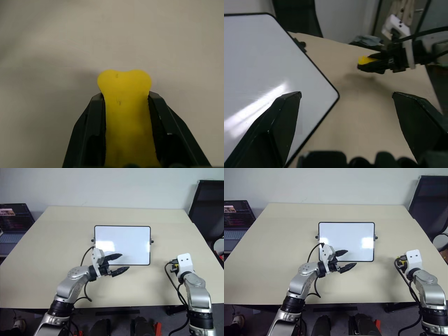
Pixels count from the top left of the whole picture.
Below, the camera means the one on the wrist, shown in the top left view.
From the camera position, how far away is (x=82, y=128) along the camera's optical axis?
65 millimetres

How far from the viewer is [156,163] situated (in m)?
0.069

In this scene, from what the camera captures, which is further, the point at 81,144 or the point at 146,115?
the point at 146,115

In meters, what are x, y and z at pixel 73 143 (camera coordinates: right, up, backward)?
(-0.016, -0.026, -0.060)

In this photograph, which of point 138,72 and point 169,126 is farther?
point 138,72

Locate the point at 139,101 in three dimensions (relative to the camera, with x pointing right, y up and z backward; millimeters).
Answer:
(18, -11, -86)

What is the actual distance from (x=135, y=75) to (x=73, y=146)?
59 mm

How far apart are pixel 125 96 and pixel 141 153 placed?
0.033 meters

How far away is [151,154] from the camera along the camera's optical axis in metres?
0.071

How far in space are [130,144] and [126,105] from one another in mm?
22

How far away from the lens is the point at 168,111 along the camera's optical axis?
0.070 meters

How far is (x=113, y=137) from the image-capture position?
7.6cm

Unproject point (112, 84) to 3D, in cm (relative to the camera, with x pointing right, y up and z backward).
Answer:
(0.2, 0.0, -9.2)

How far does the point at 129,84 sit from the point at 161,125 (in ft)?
0.117

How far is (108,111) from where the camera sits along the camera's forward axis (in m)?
0.083

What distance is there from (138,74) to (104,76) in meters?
0.024

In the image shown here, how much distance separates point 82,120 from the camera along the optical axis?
69 mm

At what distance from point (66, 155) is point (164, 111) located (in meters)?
0.050

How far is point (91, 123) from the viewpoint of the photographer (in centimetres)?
6.4

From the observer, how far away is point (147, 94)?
8.8cm
